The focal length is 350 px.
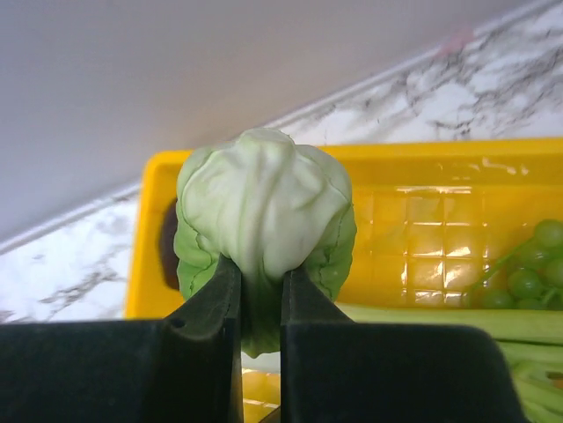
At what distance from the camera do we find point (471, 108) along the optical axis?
0.285m

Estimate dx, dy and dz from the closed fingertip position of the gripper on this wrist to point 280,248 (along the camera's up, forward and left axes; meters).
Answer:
(0.008, -0.036, -0.005)

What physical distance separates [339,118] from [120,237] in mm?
252

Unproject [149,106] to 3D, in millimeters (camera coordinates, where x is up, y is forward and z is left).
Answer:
(85, 274, 108)

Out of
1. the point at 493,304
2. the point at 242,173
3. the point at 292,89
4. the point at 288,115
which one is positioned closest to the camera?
the point at 242,173

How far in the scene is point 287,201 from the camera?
11.7 cm

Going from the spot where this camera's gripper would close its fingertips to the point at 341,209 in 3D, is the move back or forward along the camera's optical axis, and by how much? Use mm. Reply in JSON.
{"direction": "back", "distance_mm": 21}

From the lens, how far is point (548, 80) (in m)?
0.273

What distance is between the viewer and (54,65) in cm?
21.4

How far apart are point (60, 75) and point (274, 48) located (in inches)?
5.77

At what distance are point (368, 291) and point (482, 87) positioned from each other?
0.639 feet

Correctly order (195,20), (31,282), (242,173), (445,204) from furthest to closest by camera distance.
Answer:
(31,282) > (445,204) > (195,20) > (242,173)

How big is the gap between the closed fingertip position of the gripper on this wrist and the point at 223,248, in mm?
35

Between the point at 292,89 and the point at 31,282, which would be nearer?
the point at 292,89

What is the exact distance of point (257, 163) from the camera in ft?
0.398

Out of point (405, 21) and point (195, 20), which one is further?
point (405, 21)

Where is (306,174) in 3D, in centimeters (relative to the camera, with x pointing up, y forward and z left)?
(1.4, 12.4, -0.8)

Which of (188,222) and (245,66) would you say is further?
(245,66)

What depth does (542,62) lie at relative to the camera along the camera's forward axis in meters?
0.277

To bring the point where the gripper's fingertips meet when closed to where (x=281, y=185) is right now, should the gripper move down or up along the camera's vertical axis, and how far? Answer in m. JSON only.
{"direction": "up", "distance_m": 0.029}

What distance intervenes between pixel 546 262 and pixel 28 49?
13.52 inches

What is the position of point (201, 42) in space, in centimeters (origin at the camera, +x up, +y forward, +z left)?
(11.6, 23.3, 5.6)

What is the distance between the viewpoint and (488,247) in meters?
0.258

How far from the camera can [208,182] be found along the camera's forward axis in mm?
124

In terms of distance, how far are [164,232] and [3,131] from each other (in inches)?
5.32

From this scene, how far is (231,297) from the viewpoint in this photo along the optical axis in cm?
9.4

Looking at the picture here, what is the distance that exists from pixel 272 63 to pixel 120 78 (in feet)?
0.369
